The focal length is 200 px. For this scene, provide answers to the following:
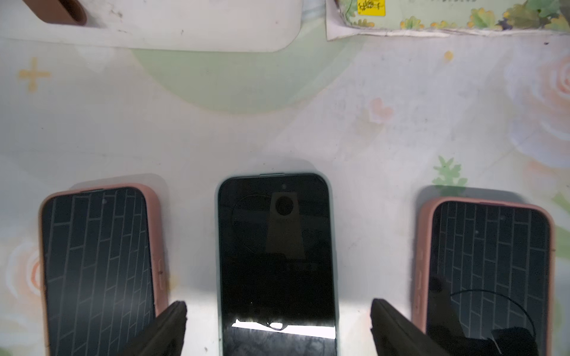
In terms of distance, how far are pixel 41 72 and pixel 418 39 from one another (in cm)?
26.3

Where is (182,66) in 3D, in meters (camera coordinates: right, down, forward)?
(-0.067, -0.081, 0.139)

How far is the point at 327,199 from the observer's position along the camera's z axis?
12.6cm

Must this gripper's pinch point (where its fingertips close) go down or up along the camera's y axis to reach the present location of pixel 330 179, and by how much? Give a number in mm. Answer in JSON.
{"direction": "up", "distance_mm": 57}

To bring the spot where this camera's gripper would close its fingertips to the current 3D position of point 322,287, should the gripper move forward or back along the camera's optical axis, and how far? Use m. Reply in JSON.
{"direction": "forward", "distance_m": 0.027}

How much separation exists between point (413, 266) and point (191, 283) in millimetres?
146

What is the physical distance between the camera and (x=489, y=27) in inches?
5.33

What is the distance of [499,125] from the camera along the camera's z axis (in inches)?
5.29

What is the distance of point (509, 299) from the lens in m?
0.120

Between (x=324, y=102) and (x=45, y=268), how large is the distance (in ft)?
0.675

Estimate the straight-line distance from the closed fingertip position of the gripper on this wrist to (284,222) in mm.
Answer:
44

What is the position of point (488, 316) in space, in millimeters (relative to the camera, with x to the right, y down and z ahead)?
(127, 71, 120)

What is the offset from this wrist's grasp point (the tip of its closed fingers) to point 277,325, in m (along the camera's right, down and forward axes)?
(0.000, 0.028, 0.029)

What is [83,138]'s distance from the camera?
0.451 feet

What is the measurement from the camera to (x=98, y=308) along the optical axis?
0.406ft

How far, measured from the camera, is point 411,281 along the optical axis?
0.129m

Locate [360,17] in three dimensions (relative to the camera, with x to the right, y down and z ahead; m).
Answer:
(0.054, -0.107, 0.131)

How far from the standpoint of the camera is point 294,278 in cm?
12.3

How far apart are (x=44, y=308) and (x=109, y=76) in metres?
0.153

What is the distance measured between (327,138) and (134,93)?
0.446 ft

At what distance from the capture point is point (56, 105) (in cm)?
13.9

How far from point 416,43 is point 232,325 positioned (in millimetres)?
212
